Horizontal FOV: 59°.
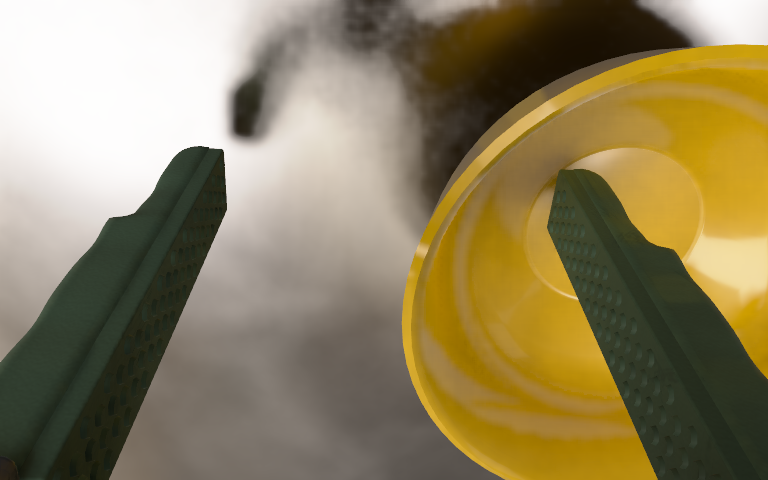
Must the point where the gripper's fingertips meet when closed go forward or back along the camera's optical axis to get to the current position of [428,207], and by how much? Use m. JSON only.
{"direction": "forward", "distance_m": 0.029}

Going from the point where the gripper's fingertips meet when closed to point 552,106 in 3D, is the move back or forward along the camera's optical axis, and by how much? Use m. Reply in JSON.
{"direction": "back", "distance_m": 0.043}

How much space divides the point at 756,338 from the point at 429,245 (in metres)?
0.11

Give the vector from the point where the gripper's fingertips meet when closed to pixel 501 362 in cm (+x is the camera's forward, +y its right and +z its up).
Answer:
(2.4, 3.2, -4.7)

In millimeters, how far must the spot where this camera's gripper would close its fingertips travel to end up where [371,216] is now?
31

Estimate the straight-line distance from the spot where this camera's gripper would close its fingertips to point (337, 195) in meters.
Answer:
0.03

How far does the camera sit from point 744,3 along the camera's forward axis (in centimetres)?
16.9

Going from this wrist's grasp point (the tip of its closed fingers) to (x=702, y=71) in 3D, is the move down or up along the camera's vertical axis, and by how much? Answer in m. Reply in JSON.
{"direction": "up", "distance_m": 0.024}

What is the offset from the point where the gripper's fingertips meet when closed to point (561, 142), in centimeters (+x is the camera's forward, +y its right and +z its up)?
(0.2, 4.3, 1.2)

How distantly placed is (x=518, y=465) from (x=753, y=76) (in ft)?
0.35

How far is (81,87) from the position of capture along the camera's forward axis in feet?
0.58

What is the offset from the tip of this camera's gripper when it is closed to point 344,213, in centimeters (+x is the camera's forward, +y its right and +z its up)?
(2.9, -1.3, -0.5)

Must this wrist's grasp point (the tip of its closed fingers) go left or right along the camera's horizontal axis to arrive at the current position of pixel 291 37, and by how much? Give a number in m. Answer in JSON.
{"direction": "left", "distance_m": 0.025}

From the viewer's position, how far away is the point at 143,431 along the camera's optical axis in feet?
0.78

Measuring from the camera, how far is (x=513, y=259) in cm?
18.9

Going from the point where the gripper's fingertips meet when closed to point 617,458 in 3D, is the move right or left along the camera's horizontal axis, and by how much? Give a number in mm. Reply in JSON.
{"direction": "right", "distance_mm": 62}

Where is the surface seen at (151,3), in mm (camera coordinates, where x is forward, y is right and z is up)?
(168, -58, 59)

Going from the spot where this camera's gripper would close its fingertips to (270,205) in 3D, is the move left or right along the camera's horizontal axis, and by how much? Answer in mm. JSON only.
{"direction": "left", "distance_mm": 35}

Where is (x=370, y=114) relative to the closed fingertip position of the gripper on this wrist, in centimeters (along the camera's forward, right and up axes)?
(1.4, -0.5, 2.1)
